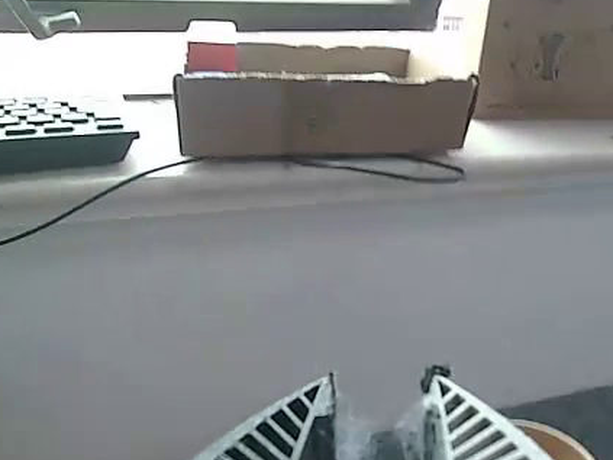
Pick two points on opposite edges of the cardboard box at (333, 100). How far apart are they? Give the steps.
Physical size ≈ 18.0 cm
Endpoints: (176, 100), (473, 100)
Size in pixels = 473 - 176 = 297 px
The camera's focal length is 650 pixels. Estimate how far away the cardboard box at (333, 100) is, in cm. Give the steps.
Depth = focal length · physical size / size in pixels = 650 · 18.0 / 297 = 39.4 cm
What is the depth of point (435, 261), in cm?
51.3
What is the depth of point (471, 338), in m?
0.565
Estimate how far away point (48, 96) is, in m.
0.462
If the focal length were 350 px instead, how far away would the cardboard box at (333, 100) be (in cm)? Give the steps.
Depth = focal length · physical size / size in pixels = 350 · 18.0 / 297 = 21.2 cm
